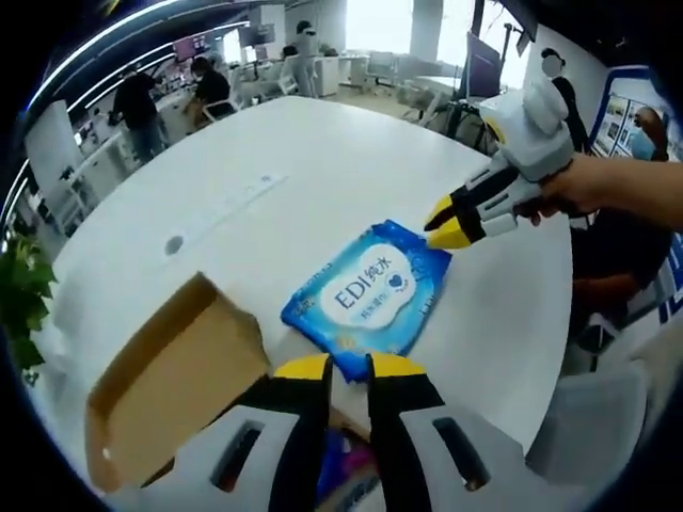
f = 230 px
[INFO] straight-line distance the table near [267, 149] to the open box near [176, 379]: 0.498 m
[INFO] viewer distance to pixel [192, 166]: 0.455 m
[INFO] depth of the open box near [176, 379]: 0.161 m
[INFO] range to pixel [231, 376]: 0.174 m
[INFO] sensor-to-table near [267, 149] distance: 0.476 m
